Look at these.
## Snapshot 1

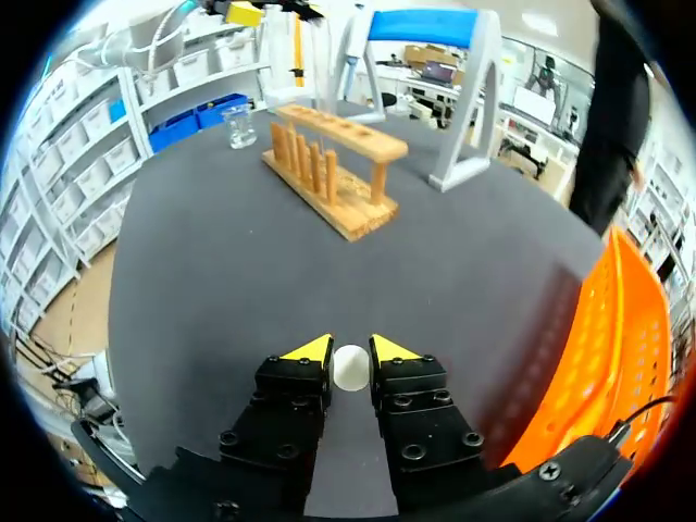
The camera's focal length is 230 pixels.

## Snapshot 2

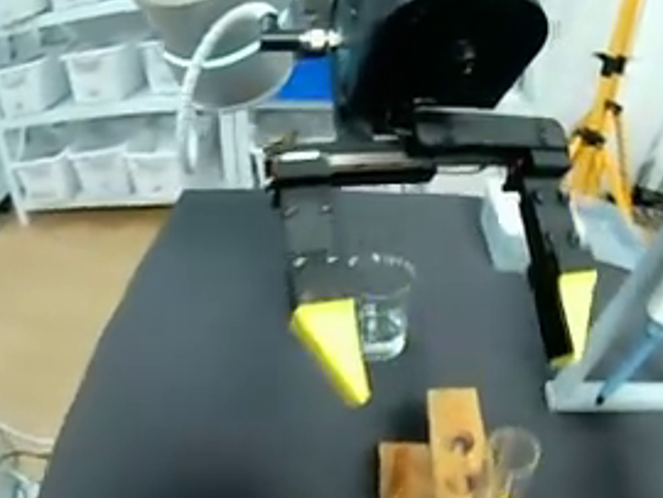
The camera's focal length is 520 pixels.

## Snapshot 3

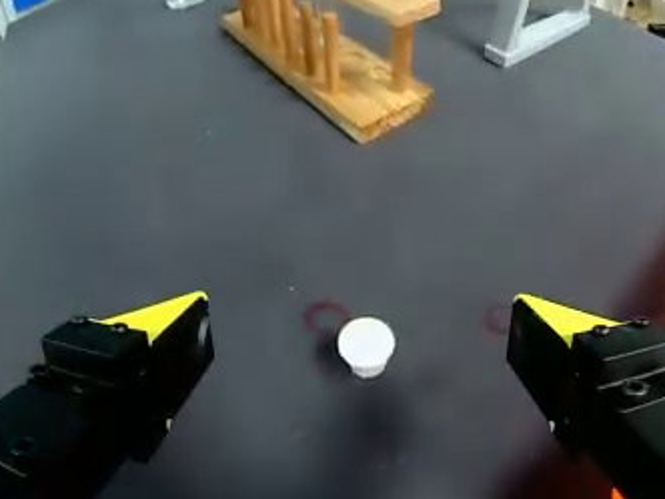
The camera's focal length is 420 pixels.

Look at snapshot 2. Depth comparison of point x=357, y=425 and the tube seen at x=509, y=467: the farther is point x=357, y=425.
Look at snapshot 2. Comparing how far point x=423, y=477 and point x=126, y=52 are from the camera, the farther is point x=126, y=52.
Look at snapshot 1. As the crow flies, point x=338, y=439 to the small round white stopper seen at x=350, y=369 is 7.2 centimetres.
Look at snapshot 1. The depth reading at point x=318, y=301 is 18.4 centimetres.
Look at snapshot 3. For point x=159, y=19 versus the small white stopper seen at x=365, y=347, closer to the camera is the small white stopper seen at x=365, y=347.
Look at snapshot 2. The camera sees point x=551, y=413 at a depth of 42.3 centimetres.
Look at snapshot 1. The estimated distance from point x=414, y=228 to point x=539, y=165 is 299.8 centimetres.
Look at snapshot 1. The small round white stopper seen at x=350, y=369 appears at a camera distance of 9.7 centimetres.
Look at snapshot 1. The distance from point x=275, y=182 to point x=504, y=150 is 334.9 centimetres.
